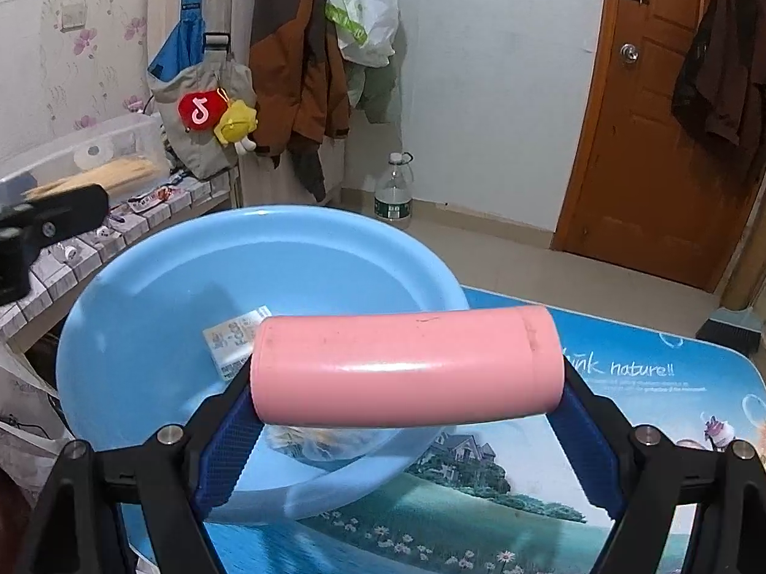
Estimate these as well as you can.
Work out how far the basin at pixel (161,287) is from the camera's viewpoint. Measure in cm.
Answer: Approx. 23.9 cm
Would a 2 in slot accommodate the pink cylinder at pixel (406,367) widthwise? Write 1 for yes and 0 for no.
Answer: 1
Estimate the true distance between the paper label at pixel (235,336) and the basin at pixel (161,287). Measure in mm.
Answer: Approx. 70 mm
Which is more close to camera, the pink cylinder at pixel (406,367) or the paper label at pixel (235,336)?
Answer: The pink cylinder
